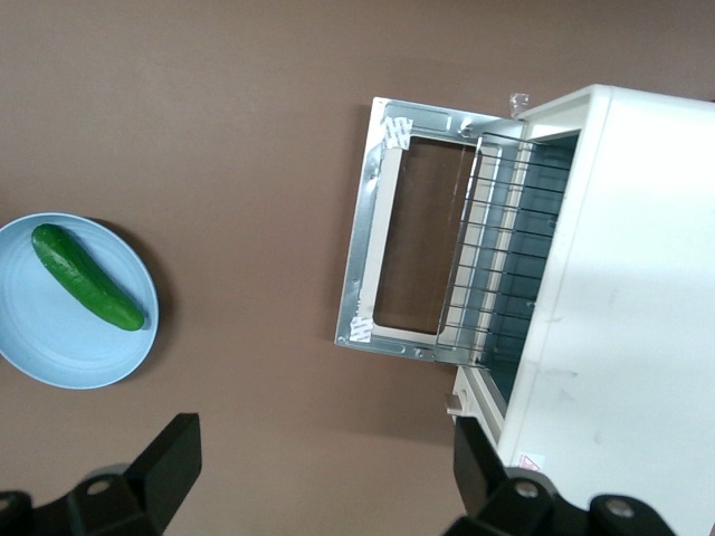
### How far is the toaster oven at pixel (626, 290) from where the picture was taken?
32.5 centimetres

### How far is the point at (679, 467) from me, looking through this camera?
35.9 centimetres

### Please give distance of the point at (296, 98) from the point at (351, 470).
49.7 centimetres

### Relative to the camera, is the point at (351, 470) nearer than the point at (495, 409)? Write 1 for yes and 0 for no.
0

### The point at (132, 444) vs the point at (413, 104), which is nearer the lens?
the point at (413, 104)

